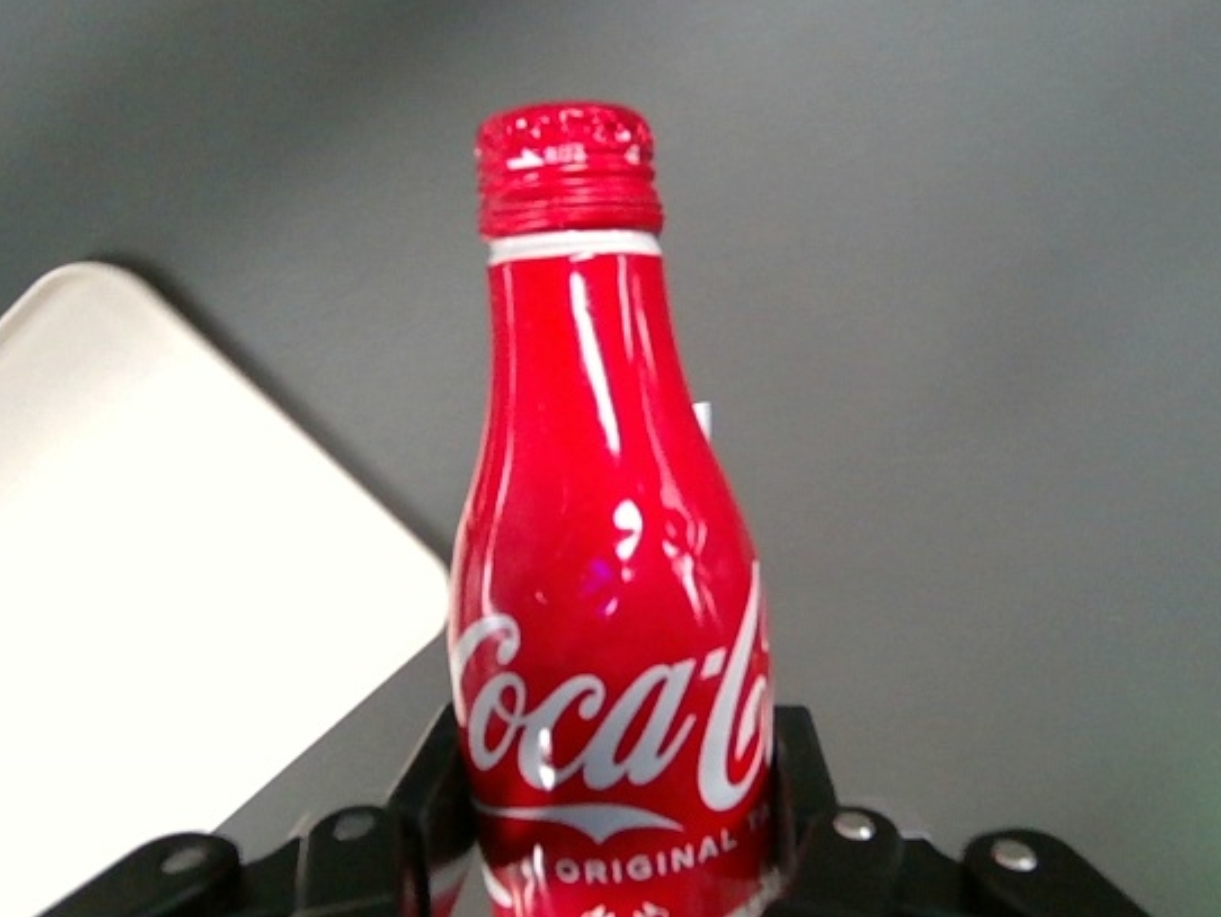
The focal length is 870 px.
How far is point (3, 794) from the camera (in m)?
0.50
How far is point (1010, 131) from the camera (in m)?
0.45
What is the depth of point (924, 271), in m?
0.47
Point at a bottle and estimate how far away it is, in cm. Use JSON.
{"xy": [607, 604], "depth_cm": 11.5}
